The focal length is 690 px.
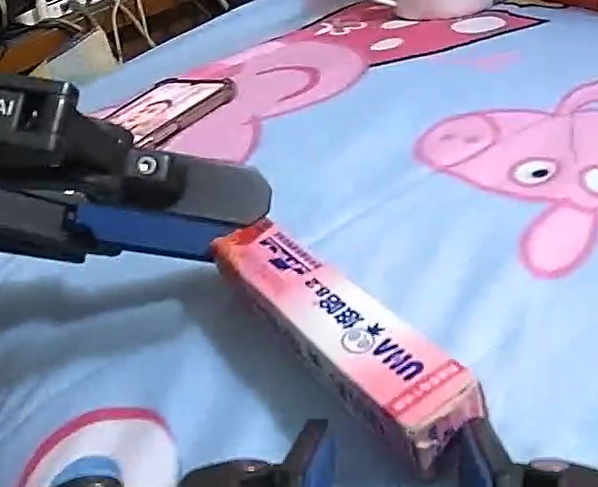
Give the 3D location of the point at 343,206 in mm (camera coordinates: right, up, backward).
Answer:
(18, 15, -278)

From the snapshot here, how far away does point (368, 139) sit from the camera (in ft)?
1.067

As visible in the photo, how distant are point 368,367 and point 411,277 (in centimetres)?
8.9

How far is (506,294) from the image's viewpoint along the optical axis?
0.205 metres

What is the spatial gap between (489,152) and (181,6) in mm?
608

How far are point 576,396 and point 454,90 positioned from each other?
228 millimetres

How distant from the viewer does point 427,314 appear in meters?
0.208

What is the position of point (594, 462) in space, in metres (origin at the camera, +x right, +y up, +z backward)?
(0.068, -0.051, -0.146)

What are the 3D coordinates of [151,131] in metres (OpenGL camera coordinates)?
(-0.088, 0.066, -0.402)

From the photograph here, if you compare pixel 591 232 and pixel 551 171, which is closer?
pixel 591 232

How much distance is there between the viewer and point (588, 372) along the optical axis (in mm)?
170

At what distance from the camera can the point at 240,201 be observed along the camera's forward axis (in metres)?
0.195

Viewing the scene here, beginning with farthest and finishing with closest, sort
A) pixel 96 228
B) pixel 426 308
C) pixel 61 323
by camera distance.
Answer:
pixel 61 323
pixel 96 228
pixel 426 308

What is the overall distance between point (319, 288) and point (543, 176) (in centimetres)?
13.5

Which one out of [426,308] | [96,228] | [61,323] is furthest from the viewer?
[61,323]

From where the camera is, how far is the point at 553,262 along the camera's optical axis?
0.212 meters

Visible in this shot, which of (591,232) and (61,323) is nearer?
(591,232)

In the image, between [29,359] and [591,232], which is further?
[29,359]

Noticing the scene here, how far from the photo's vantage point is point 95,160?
0.162 meters

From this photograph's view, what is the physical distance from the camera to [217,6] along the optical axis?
0.797m

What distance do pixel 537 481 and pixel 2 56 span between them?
2.530ft

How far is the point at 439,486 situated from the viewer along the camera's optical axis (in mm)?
154
